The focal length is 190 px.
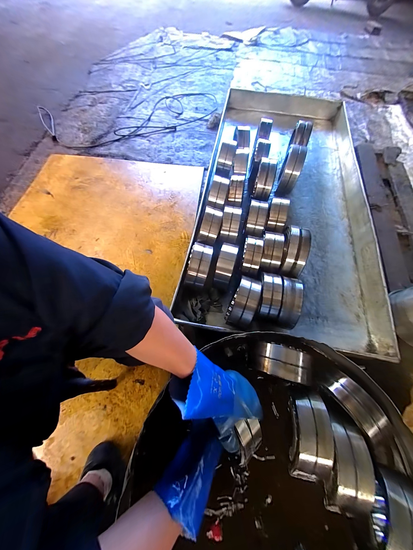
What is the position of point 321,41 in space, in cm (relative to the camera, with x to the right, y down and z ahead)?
(95.7, -195.1, 156.2)

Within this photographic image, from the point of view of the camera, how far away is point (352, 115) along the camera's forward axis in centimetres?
126.7

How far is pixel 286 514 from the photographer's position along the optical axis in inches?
13.95

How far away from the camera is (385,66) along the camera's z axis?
1.524m

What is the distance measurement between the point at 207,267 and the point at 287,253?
27.3 cm

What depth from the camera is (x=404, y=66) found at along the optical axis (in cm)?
147.3

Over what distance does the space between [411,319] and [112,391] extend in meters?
1.006

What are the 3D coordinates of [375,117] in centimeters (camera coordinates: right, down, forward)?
(113.1, -105.6, 125.1)

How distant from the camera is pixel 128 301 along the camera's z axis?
25.8cm

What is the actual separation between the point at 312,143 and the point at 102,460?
1607 millimetres

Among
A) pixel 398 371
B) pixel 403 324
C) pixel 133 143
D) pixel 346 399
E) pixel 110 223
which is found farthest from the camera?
pixel 133 143

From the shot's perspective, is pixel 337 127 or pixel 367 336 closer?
pixel 367 336

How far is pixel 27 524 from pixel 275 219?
32.68 inches

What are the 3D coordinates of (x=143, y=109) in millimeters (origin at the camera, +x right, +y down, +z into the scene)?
(-452, -1196, 1348)

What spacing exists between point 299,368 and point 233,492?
10.73 inches

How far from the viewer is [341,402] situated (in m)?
0.422

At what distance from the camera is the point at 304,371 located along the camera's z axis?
42.5 centimetres

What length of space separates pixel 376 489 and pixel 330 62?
2.485 meters

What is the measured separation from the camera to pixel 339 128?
3.305ft

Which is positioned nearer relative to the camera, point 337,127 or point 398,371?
point 398,371

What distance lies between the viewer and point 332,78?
142.7cm

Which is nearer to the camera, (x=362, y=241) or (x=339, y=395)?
(x=339, y=395)

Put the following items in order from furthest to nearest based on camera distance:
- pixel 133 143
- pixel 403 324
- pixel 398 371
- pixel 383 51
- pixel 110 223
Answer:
1. pixel 383 51
2. pixel 133 143
3. pixel 110 223
4. pixel 398 371
5. pixel 403 324
